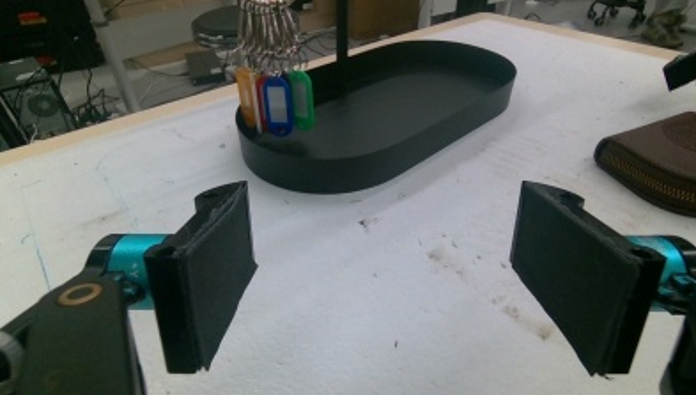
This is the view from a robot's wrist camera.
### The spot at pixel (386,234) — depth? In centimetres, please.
Depth: 24.4cm.

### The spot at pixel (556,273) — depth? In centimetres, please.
Depth: 8.9cm.

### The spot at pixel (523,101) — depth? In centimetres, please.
Depth: 39.2cm.

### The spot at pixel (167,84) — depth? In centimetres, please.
Depth: 205.2cm.

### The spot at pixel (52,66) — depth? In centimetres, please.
Depth: 215.4cm.

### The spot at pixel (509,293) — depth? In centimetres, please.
Depth: 20.8cm.

